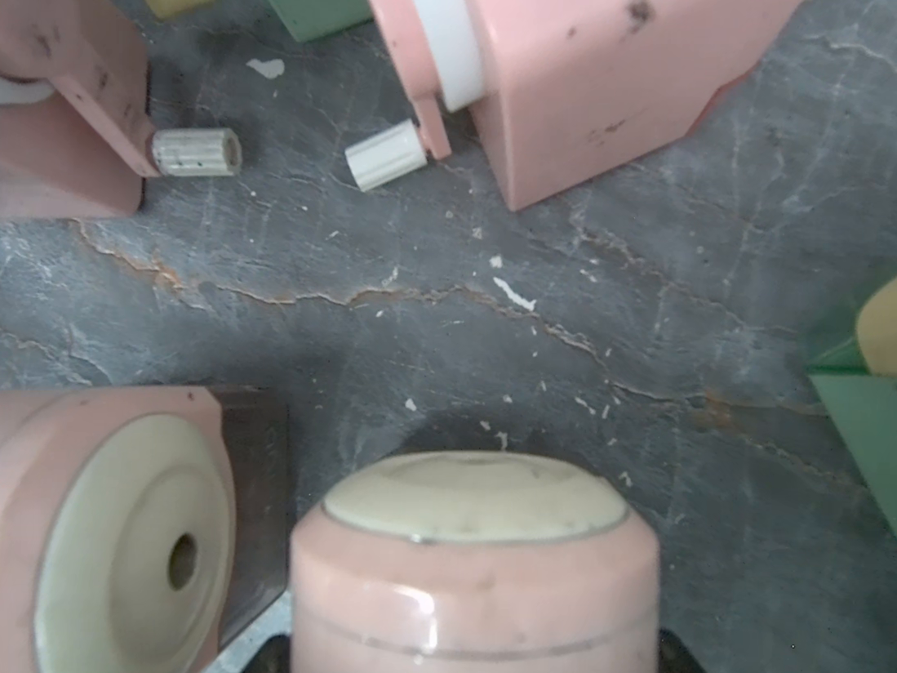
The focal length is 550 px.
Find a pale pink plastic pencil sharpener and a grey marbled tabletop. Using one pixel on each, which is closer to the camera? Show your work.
Pale pink plastic pencil sharpener: pixel (473, 590), depth ≈ 6.5 cm
Grey marbled tabletop: pixel (549, 319), depth ≈ 15.4 cm
Depths: 6.5 < 15.4
Answer: pale pink plastic pencil sharpener
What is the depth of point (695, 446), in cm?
14.8
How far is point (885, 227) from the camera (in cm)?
14.7
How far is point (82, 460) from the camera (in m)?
0.081
